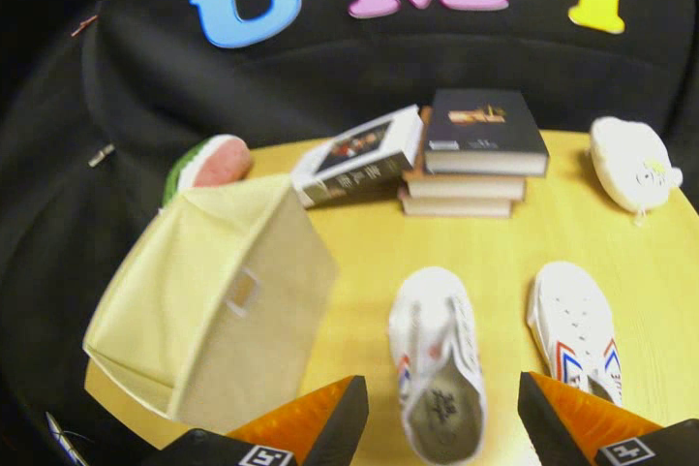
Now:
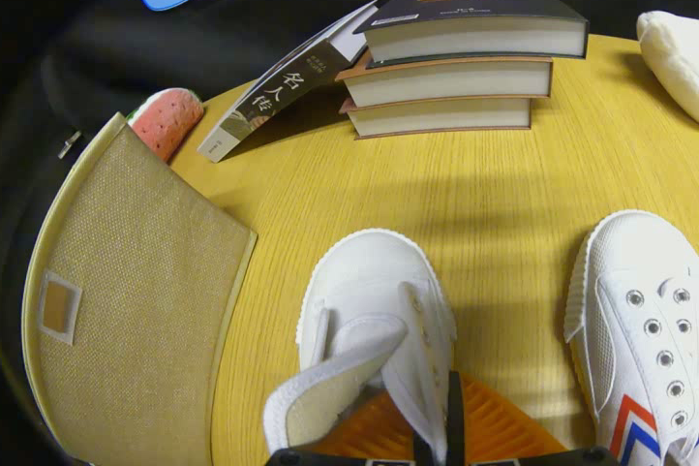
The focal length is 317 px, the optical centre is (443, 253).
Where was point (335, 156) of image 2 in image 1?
[391, 224]
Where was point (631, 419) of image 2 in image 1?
[562, 351]
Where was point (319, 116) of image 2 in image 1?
[371, 192]
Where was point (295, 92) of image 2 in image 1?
[372, 180]
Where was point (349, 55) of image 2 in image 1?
[411, 161]
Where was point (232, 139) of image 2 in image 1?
[309, 199]
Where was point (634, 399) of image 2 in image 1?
[562, 343]
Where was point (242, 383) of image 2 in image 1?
[331, 358]
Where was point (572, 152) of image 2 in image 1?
[534, 231]
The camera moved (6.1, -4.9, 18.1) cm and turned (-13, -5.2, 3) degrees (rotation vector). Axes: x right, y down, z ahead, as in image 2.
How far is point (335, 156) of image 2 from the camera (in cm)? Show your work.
Match in image 1: (391, 224)
Lens distortion: too large to triangulate
Estimated depth ≈ 28.5 cm
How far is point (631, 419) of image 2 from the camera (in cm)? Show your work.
Match in image 1: (562, 351)
Lens distortion: too large to triangulate
Estimated depth ≈ 9.8 cm
